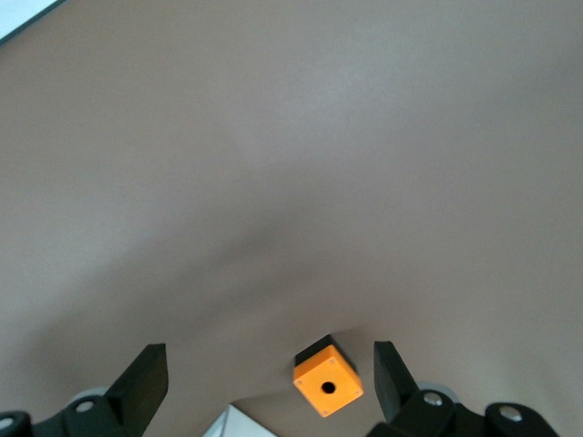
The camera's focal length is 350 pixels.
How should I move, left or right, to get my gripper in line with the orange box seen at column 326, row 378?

right

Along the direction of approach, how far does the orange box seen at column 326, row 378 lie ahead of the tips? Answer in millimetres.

319 millimetres

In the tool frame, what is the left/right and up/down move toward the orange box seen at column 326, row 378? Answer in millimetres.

61 millimetres to the right and 206 millimetres down

